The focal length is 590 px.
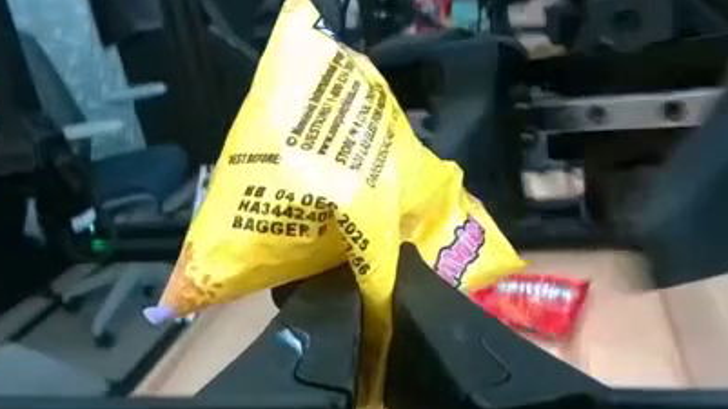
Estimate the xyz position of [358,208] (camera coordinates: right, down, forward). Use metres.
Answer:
(-0.001, 0.000, 0.090)

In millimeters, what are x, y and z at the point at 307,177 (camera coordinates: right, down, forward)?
(-9, -4, 89)

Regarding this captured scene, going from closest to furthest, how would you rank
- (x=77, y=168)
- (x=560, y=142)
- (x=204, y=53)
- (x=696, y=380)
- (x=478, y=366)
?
(x=478, y=366) < (x=560, y=142) < (x=696, y=380) < (x=204, y=53) < (x=77, y=168)

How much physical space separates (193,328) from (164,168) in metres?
2.099

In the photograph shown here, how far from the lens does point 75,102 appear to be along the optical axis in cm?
267.0

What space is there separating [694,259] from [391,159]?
5.5cm

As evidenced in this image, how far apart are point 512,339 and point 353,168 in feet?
0.117

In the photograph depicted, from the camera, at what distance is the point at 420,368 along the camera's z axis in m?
0.076

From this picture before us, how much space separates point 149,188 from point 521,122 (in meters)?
2.307

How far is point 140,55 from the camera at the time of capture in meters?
3.087

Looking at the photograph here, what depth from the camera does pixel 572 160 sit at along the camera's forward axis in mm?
194

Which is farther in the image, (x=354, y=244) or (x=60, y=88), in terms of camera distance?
(x=60, y=88)

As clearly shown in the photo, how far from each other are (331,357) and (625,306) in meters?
0.430

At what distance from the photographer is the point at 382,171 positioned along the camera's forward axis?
0.313 feet

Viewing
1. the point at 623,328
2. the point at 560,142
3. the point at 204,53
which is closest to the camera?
the point at 560,142

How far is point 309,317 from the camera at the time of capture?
7.5 cm

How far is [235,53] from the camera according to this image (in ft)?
1.798

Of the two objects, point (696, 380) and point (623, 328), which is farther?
point (623, 328)

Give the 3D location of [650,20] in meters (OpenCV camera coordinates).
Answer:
(0.080, -0.051, 0.168)

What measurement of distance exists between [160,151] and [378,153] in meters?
2.716

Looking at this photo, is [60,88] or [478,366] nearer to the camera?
[478,366]

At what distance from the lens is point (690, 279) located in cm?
10.5

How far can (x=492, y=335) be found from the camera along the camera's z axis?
0.240 feet
